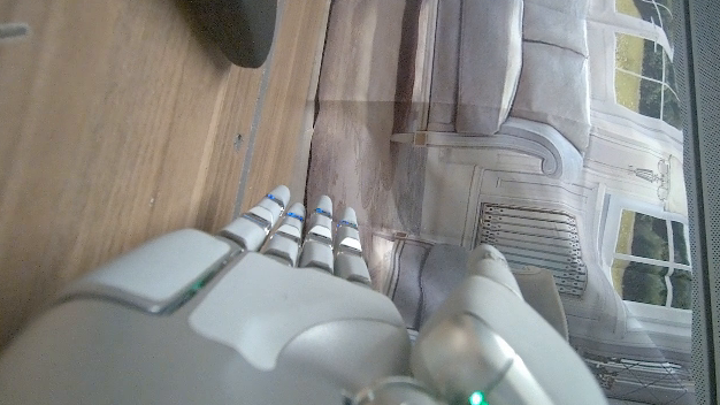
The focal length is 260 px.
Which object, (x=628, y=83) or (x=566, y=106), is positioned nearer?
(x=566, y=106)

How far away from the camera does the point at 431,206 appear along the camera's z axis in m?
0.51

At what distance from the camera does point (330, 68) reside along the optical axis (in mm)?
558

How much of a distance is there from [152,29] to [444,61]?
1.654 feet

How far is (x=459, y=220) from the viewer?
0.49m

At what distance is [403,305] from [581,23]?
25.53 inches

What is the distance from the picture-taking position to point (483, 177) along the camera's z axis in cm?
47.3

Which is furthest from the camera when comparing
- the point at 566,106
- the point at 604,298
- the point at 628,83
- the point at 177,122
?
the point at 628,83

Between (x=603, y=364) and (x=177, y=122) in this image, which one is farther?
(x=603, y=364)

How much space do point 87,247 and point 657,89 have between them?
34.92 inches

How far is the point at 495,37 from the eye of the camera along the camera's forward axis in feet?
1.66

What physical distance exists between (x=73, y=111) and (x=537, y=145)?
22.30 inches

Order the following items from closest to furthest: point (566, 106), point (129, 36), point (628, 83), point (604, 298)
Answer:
point (129, 36) → point (604, 298) → point (566, 106) → point (628, 83)

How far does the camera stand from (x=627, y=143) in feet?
1.65

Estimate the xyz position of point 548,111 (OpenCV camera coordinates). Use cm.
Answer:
(35.2, -15.7, 47.4)

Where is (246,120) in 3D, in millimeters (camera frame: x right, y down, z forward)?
(-103, -69, 237)

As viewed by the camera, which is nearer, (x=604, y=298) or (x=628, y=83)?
(x=604, y=298)

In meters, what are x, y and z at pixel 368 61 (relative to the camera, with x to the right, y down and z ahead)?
(0.018, -0.269, 0.539)

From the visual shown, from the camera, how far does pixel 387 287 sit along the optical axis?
0.48 metres

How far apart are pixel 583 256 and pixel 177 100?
60.3 cm

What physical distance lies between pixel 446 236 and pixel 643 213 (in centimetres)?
40.5

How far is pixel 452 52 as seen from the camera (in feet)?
1.67

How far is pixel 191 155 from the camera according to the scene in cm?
15.9
